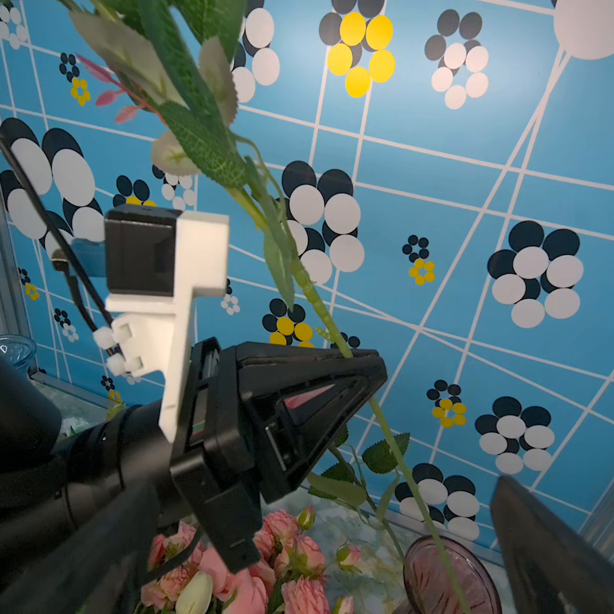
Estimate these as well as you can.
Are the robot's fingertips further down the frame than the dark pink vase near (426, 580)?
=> No.
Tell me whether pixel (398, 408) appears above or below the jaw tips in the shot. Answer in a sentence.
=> Pixel (398, 408) appears above the jaw tips in the shot.
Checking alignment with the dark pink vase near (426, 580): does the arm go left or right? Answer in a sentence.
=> For alignment with the dark pink vase near (426, 580), the direction of travel is right.
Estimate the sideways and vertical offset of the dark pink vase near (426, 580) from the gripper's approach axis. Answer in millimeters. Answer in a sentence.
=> The alignment correction needed for the dark pink vase near (426, 580) in the gripper's own frame is 119 mm to the right and 334 mm down.
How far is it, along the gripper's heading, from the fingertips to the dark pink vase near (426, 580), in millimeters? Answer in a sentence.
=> Along the tool axis, the dark pink vase near (426, 580) sits beyond the tool tip by 146 mm.
